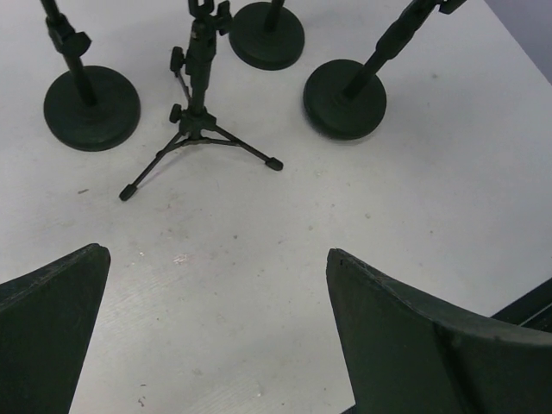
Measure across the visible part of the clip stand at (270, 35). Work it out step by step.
Actual size ≈ 11.0 cm
Edges: (230, 41), (304, 31)
Size in the image = √((304 - 230)² + (41 - 31)²) = 75 px
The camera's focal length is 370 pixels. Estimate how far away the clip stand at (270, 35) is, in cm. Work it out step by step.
Depth = focal length · actual size / size in the image = 370 · 11.0 / 75 = 54.3 cm
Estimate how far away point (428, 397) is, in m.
0.073
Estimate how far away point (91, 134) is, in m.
0.440
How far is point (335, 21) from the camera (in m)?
0.564
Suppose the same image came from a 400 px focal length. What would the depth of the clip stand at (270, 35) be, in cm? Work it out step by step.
Depth = focal length · actual size / size in the image = 400 · 11.0 / 75 = 58.7 cm
